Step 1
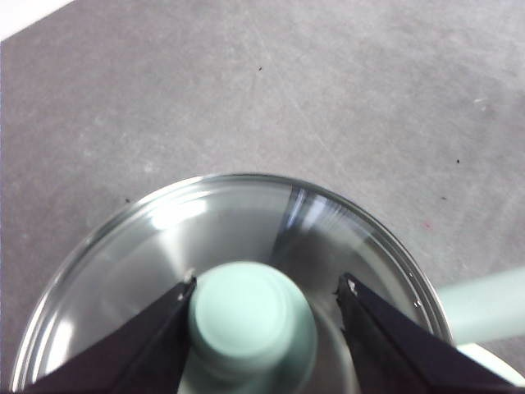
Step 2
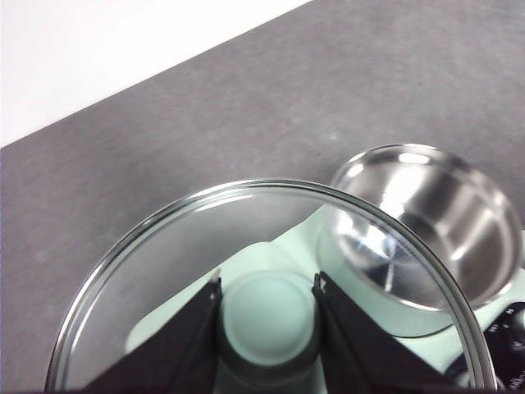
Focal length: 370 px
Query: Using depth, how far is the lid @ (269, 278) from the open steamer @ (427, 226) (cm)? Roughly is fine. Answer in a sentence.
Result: From the lid @ (269, 278) to the open steamer @ (427, 226) it is 33 centimeters.
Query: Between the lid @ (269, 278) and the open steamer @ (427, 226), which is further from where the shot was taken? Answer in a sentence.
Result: Checking the open steamer @ (427, 226) against the lid @ (269, 278), the farther from the camera turns out to be the open steamer.
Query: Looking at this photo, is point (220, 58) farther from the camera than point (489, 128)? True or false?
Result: true
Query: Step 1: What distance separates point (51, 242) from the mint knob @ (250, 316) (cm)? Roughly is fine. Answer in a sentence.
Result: The Euclidean distance from point (51, 242) to the mint knob @ (250, 316) measures 27 centimeters.
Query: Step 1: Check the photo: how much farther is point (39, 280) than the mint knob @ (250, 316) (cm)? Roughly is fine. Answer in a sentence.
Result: Point (39, 280) is more remote from the camera than the mint knob @ (250, 316) by 19 centimeters.
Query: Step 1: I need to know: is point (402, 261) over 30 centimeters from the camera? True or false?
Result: false
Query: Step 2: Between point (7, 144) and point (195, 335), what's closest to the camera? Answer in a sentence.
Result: Looking at point (7, 144) and point (195, 335), what sits nearer the lens is point (195, 335).
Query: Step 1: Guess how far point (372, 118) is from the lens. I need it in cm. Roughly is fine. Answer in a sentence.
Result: The depth of point (372, 118) is 41 centimeters.
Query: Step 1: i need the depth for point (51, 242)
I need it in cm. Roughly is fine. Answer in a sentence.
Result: Measured from the camera, point (51, 242) is 31 centimeters away.
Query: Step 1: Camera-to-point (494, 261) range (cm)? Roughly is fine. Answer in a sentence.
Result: Point (494, 261) lies at roughly 32 centimeters from the camera.
